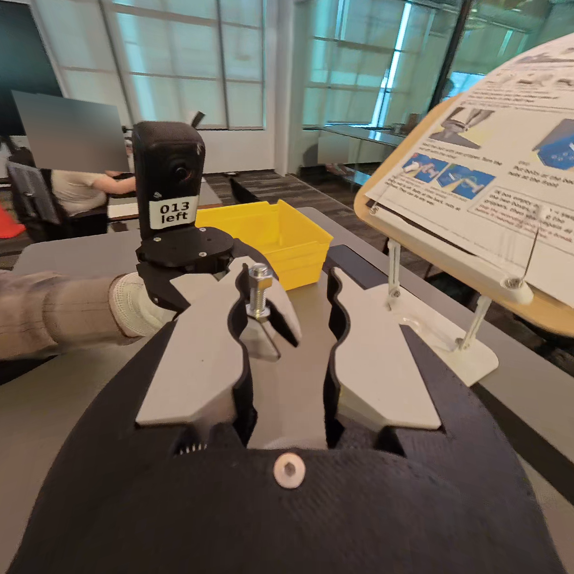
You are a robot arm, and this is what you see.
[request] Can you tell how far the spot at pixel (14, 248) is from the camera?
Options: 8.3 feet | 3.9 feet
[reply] 8.3 feet
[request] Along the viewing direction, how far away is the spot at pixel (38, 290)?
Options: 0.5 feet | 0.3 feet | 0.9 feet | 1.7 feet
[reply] 0.9 feet
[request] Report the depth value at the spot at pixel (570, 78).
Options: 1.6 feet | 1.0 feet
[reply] 1.0 feet
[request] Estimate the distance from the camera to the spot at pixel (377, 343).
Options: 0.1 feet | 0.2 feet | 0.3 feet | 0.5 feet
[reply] 0.3 feet
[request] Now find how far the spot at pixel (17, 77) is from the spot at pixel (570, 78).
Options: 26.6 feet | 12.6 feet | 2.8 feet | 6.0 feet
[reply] 12.6 feet
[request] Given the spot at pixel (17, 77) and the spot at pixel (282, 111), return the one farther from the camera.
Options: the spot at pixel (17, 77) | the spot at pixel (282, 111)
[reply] the spot at pixel (282, 111)
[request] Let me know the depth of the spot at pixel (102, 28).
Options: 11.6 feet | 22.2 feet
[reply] 11.6 feet
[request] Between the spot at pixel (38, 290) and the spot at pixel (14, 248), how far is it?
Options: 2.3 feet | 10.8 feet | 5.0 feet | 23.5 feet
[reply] 10.8 feet
